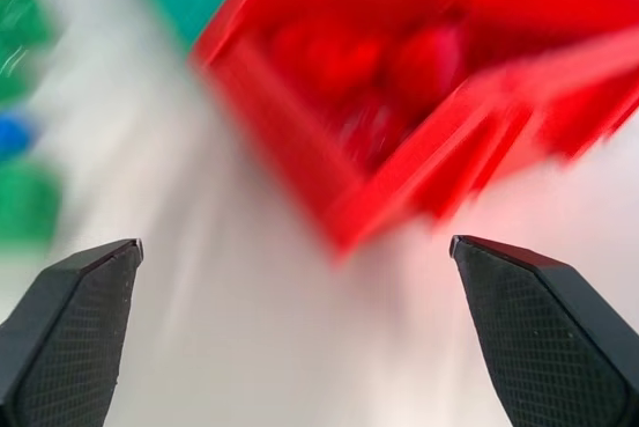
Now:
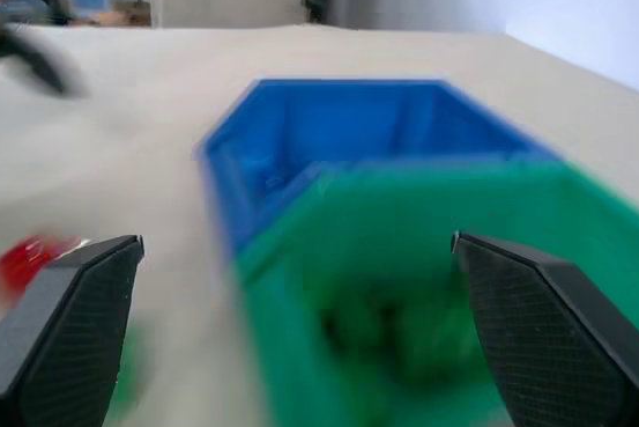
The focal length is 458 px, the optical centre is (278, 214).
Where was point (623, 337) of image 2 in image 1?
on the gripper
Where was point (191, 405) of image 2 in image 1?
[97, 42]
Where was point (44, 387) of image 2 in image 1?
on the gripper
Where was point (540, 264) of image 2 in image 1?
on the gripper
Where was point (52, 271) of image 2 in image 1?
on the gripper
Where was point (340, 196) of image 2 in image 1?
out of view
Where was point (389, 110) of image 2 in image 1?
out of view
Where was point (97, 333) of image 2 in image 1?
on the gripper
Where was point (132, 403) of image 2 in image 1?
[50, 47]
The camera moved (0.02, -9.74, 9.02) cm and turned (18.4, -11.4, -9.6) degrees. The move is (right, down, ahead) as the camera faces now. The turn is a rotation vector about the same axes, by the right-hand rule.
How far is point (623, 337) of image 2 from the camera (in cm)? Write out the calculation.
In image 1: it moves with the camera, so can't triangulate
Depth by eye ≈ 6.1 cm
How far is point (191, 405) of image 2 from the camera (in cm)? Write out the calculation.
In image 1: (97, 42)
Lens distortion: small
With the camera's turn undone = (97, 42) rotated by (-18.4, 11.4, 9.6) degrees = (220, 184)
Disparity in y = 184 - 405 = -221 px
Pixels from centre = 184 - 214 = -30 px
Depth = (focal length * move down - pixels from centre * move ahead) / disparity = (458 * (-9.74) - (-30) * 9.02) / (-221) = (-4460.92 - (-270.6)) / (-221) = -4190.32 / (-221) = 19.0 cm
